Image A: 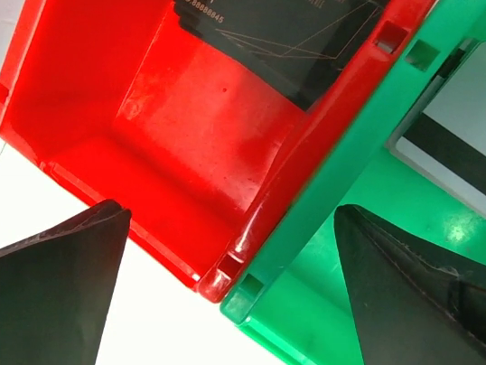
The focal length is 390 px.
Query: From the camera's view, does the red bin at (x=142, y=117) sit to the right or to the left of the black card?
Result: Left.
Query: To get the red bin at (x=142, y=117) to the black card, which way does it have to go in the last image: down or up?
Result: Up.
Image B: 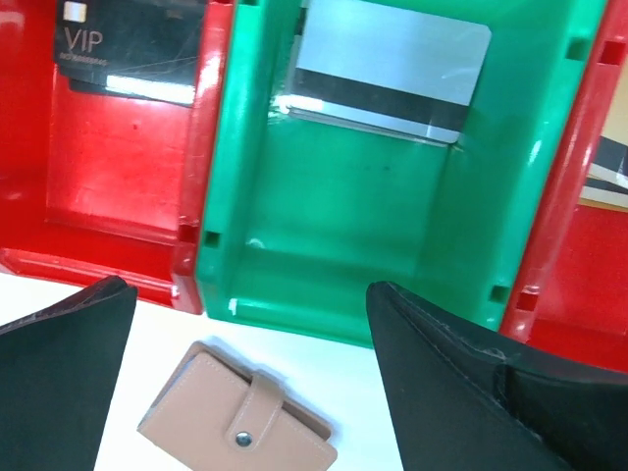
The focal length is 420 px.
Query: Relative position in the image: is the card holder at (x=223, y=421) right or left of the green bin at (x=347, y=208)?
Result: Left.
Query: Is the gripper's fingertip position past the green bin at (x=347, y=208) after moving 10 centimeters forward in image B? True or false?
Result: True.
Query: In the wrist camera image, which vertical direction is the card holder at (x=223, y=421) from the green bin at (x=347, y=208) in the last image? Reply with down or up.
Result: Down.
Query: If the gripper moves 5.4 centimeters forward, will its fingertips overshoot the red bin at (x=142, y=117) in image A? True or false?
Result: False.
